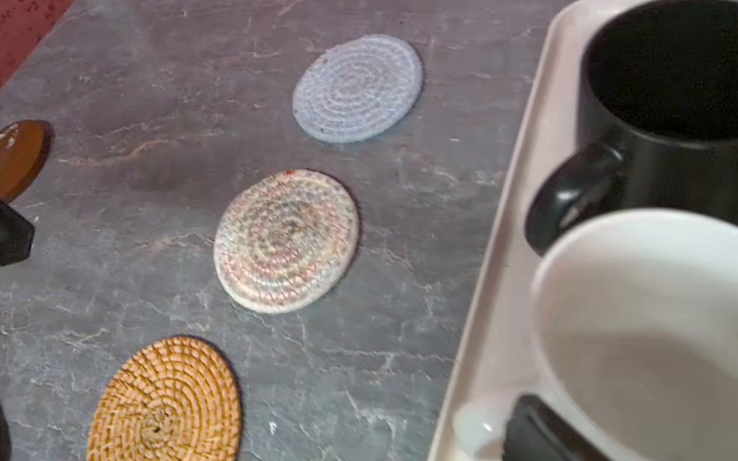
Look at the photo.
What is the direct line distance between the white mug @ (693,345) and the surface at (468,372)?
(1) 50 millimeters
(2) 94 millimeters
2
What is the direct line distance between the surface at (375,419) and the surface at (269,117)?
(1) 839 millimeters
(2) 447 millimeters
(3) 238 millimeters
3
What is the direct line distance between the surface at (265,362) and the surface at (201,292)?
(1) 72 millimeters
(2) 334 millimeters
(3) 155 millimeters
1
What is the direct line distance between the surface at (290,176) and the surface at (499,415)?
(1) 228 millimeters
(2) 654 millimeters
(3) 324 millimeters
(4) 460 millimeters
1
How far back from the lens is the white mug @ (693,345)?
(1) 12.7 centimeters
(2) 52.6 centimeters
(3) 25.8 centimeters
3
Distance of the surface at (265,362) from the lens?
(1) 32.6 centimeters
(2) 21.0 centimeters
1
